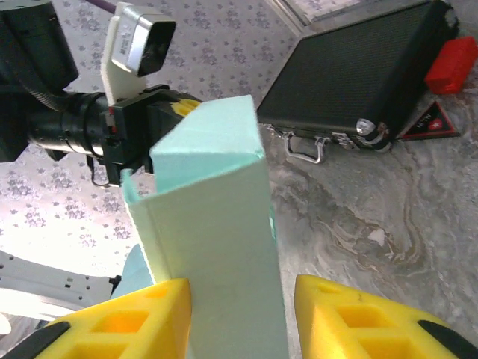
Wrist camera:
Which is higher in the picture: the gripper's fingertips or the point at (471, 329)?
the gripper's fingertips
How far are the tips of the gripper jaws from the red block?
39.1 cm
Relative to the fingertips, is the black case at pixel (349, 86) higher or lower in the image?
higher
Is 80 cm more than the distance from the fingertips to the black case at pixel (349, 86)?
yes
